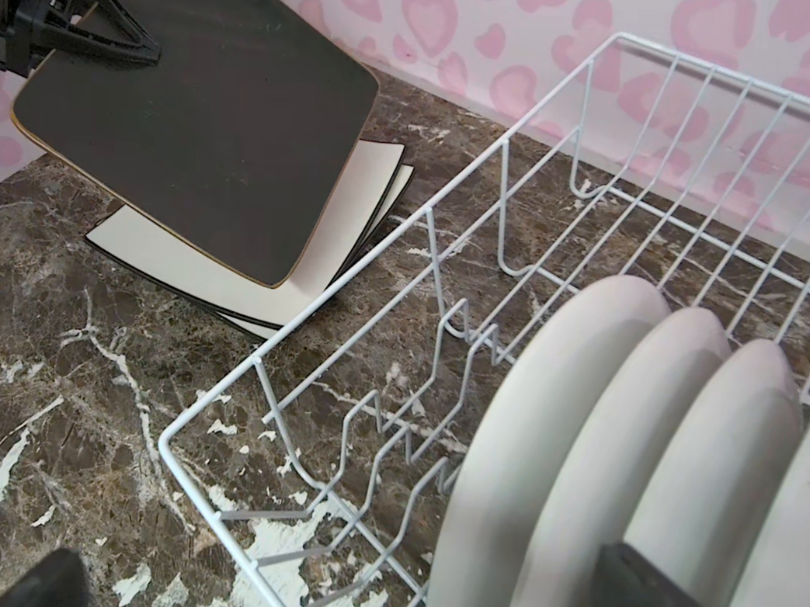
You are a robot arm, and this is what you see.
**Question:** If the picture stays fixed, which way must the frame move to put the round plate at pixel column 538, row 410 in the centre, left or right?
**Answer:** Right

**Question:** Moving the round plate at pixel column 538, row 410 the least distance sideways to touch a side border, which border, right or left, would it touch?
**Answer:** Right

